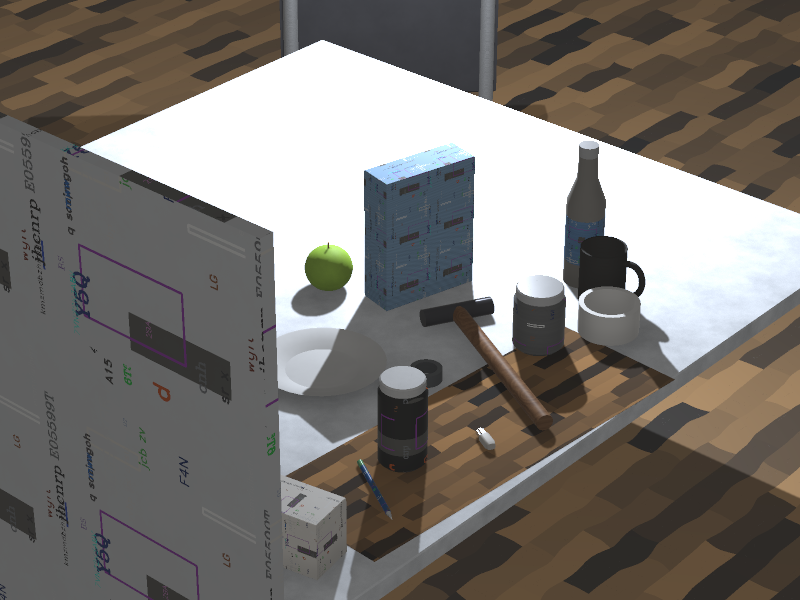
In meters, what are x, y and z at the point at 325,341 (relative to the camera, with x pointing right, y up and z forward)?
(-0.109, -0.061, 3.225)

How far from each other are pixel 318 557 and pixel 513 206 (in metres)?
1.037

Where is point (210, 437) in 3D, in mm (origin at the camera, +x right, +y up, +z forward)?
(-217, -157, 2522)

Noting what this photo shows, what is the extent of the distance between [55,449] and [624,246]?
0.987 m

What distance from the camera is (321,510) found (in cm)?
273.4

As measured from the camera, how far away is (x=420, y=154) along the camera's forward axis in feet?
10.812

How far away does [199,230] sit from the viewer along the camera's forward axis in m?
2.387

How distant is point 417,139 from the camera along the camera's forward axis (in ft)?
12.550

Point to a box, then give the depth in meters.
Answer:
(418,225), 3.282 meters

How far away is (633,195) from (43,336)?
128.9 centimetres

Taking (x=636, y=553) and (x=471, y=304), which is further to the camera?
(x=636, y=553)

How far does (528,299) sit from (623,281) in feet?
0.708

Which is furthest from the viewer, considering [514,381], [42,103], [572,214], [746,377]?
[42,103]

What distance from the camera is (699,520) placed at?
4.009 m

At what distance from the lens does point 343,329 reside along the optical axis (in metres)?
3.241

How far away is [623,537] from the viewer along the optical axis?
13.003 ft

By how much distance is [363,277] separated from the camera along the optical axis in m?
3.408

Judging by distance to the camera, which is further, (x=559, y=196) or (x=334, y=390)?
(x=559, y=196)

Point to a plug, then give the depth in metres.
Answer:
(485, 439), 2.999 metres
